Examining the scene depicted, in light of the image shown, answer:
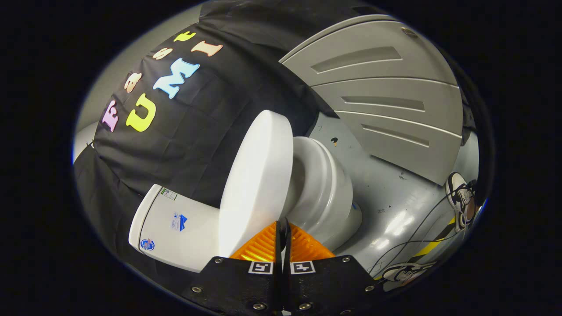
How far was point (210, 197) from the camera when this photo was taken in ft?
3.227

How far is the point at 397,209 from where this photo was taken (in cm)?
34.3

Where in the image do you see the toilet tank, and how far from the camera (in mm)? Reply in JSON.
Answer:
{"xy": [175, 228], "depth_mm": 277}

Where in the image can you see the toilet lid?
(257, 180)

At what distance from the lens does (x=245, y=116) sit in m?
0.905

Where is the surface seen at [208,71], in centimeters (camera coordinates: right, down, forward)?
(-54.6, -75.2, 70.2)

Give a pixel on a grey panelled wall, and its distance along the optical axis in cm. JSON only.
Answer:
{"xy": [382, 96], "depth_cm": 17.2}

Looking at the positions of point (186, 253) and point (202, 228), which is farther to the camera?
point (202, 228)

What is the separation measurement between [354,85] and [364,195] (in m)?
0.431

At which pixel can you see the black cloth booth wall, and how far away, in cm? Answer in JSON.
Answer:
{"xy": [184, 131], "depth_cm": 78.9}

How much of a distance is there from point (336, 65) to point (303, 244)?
0.279 metres

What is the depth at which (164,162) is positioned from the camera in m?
0.784

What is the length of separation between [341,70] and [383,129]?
0.180 m

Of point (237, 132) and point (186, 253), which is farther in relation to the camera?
point (237, 132)

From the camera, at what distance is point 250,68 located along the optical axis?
801 millimetres

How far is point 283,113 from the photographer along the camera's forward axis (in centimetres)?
99.5

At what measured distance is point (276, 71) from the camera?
861 mm

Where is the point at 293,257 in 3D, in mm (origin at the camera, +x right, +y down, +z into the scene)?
(6, 76, 82)

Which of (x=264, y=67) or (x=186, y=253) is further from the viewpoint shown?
(x=264, y=67)

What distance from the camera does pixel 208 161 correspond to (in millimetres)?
909

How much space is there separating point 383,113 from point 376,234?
0.406 m

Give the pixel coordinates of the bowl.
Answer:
(342,215)

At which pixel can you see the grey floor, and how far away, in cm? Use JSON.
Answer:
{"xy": [395, 210], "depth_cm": 34.5}
